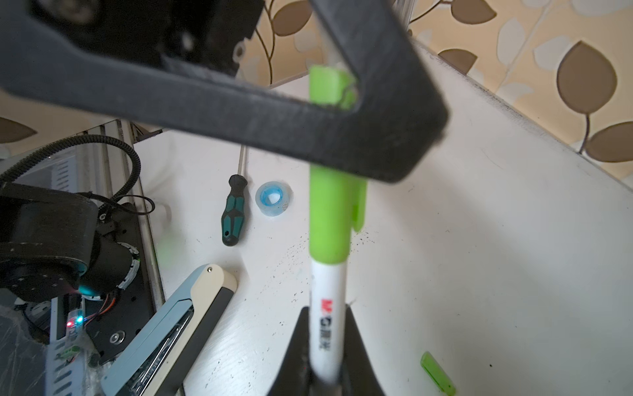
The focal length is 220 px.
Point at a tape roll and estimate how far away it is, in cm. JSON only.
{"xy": [272, 198], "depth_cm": 36.2}
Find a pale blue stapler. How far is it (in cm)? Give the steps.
Pixel: (171, 326)
Edges: (150, 319), (196, 358)
Apparent size = sqrt((196 - 150)^2 + (358 - 319)^2) = 60 px
Actual size: about 6.7 cm
Distance from the camera = focal length * actual size / apparent size = 220 * 6.7 / 60 = 24.6 cm
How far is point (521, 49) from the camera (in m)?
0.443
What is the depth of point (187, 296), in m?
0.264
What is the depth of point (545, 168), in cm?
39.7
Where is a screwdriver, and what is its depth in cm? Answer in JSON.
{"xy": [234, 209], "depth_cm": 32.8}
